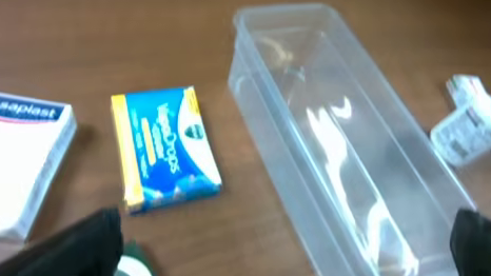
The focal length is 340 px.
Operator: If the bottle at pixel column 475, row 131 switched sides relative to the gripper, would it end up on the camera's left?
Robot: yes
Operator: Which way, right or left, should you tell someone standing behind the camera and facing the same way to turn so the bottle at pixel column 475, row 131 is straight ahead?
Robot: right
